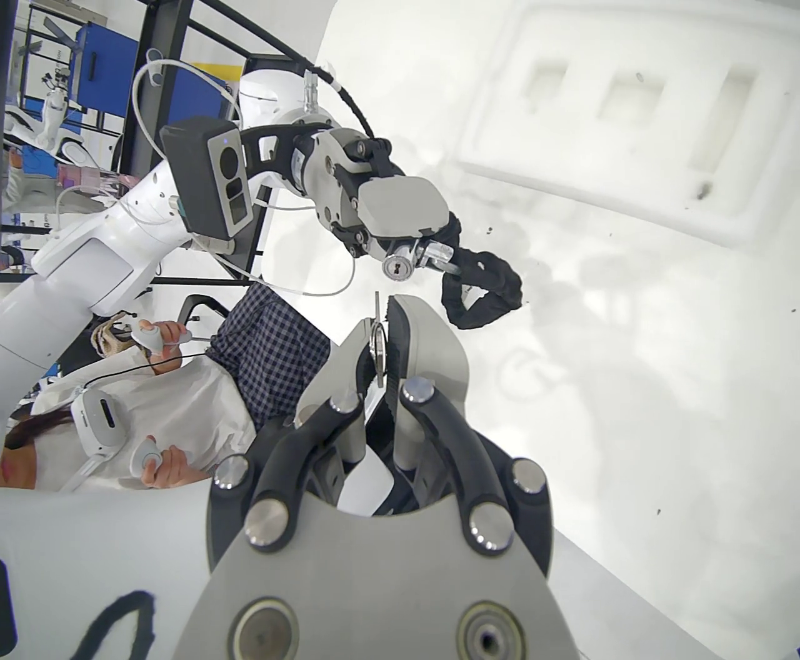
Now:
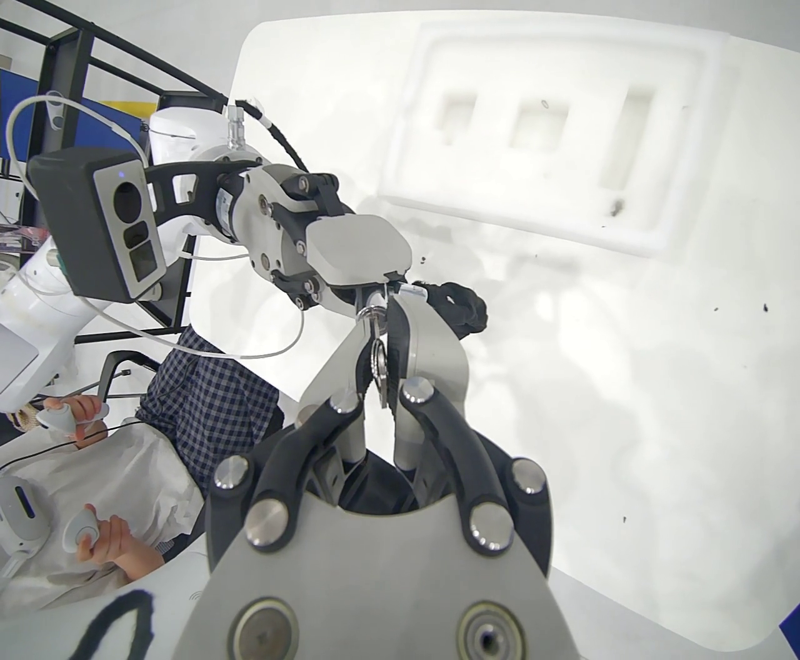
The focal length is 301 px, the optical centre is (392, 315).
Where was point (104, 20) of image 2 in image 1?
out of view
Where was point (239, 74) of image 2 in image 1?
[326, 39]
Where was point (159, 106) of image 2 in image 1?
[245, 69]
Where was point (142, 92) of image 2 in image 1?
[230, 55]
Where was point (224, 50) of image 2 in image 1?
[307, 16]
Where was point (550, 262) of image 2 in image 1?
[624, 242]
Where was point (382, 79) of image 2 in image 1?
[470, 45]
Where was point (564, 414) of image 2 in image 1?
[615, 400]
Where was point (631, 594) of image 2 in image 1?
[653, 589]
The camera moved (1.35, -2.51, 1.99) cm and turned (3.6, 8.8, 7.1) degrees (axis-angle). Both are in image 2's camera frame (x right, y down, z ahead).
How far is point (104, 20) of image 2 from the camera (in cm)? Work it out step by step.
In image 1: out of view, so can't triangulate
Depth by eye ≈ 189.0 cm
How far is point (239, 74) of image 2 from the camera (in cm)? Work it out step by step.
In image 1: (326, 39)
Lens distortion: too large to triangulate
Depth by eye ≈ 51.3 cm
